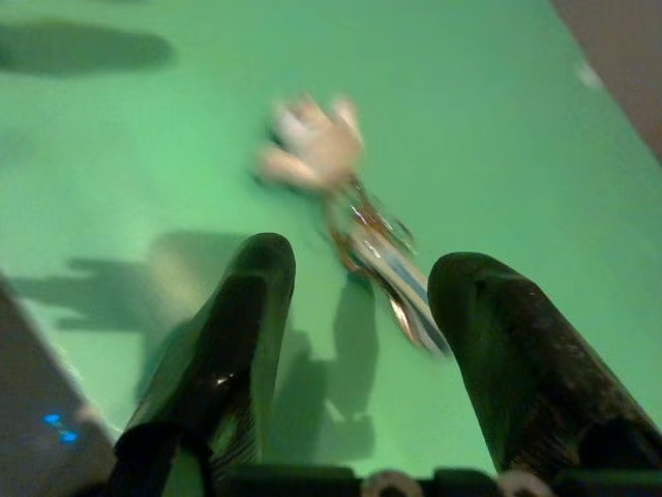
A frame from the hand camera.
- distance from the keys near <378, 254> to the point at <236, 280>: 10 centimeters
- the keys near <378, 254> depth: 17 centimeters
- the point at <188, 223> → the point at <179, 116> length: 4 centimeters
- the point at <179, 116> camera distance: 16 centimeters
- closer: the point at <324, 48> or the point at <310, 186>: the point at <310, 186>
